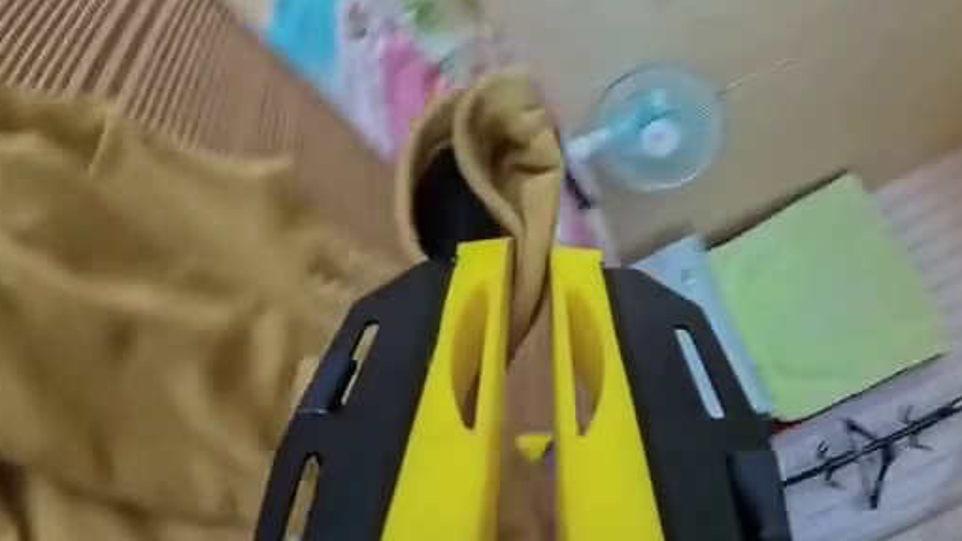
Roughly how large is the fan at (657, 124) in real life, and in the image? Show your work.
Physical span ≈ 40.3 cm
Edge pixels: (619, 183), (693, 72)
Span in pixels = √((693 − 619)² + (183 − 72)²) = 133 px
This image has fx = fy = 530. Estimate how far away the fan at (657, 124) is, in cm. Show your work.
Depth = focal length × physical span ÷ span in pixels = 530 × 40.3 ÷ 133 = 160.6 cm
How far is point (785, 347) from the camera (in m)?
2.38
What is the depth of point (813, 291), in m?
2.41
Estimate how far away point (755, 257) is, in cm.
259.2
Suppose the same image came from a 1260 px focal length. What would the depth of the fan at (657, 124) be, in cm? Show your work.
Depth = focal length × physical span ÷ span in pixels = 1260 × 40.3 ÷ 133 = 381.8 cm
